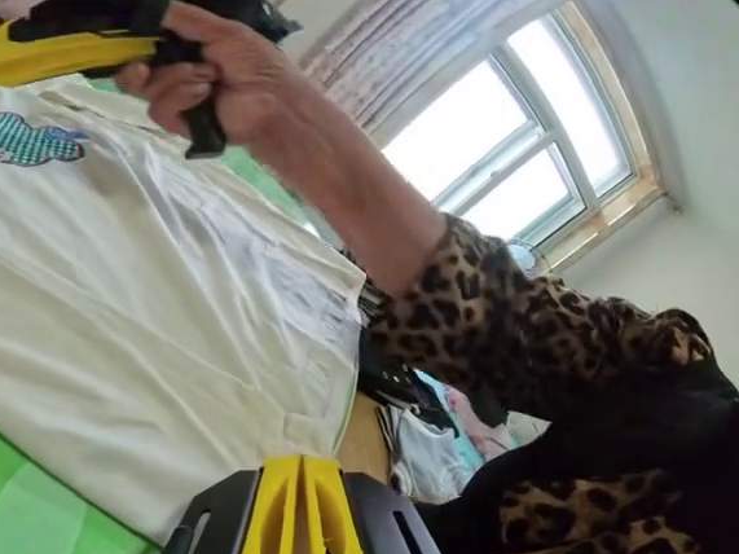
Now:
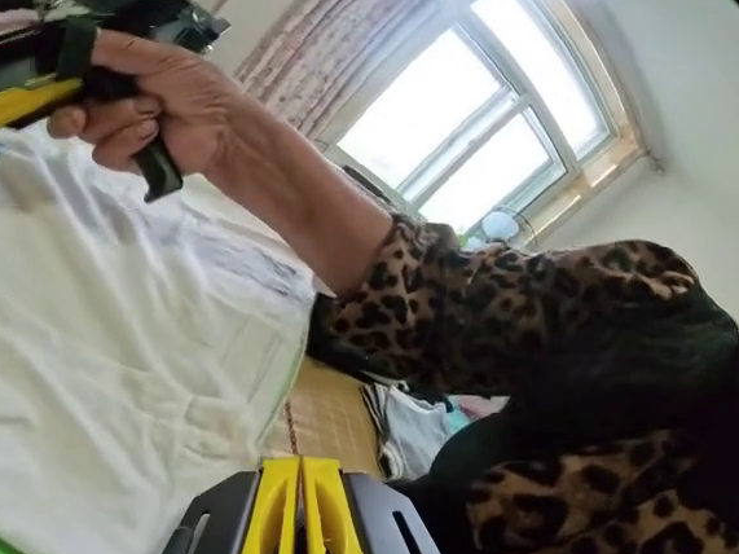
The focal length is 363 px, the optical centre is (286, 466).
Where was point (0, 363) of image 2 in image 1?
[123, 361]
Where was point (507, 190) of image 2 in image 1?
[526, 223]
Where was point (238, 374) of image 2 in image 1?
[315, 395]
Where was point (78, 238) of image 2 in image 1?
[172, 248]
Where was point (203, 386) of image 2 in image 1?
[292, 404]
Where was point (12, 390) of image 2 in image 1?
[137, 389]
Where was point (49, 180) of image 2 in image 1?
[137, 184]
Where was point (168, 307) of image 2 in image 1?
[254, 326]
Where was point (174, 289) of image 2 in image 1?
[256, 309]
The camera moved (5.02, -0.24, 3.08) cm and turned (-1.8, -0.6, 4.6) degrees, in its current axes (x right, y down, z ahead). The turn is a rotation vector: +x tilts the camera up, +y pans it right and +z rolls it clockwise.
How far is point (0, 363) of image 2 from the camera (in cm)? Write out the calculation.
Match in image 1: (123, 361)
Lens distortion: too large to triangulate
Estimated depth ≈ 13.5 cm
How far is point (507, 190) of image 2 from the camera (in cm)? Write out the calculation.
Match in image 1: (526, 223)
Lens distortion: too large to triangulate
Estimated depth ≈ 214.3 cm
